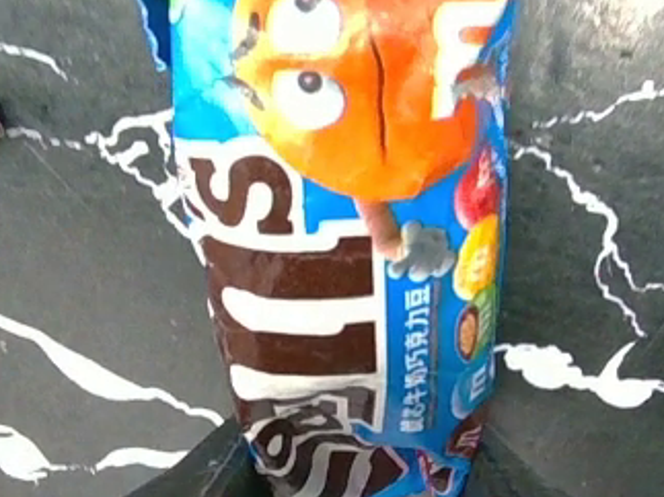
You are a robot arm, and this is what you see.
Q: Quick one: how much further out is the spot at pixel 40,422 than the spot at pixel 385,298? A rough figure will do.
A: 67 millimetres.
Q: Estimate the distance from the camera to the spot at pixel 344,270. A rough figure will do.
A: 93 millimetres.
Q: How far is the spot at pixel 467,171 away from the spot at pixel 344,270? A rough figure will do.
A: 18 millimetres.
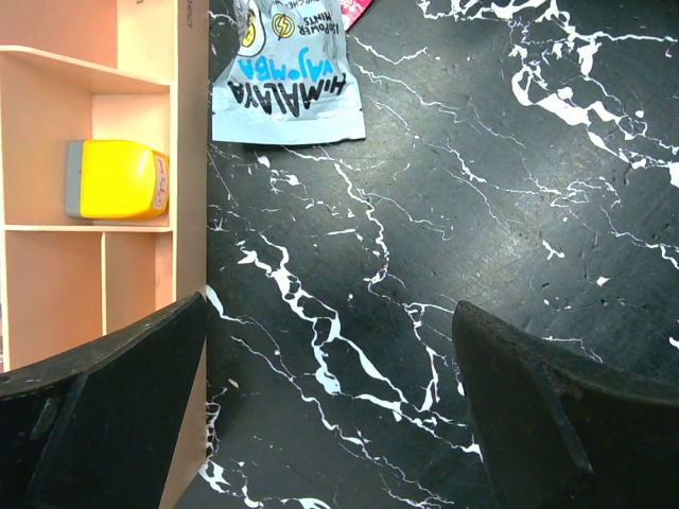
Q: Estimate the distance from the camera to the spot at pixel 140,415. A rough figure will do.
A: 100 millimetres.
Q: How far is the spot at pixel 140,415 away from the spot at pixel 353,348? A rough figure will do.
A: 178 millimetres.
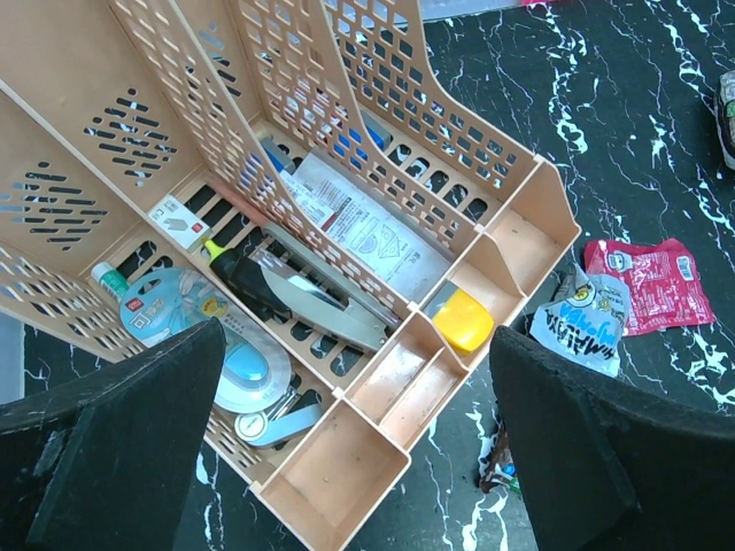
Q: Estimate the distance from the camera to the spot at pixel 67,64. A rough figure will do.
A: 276 millimetres.
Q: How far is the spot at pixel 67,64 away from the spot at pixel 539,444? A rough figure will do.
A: 329 millimetres.
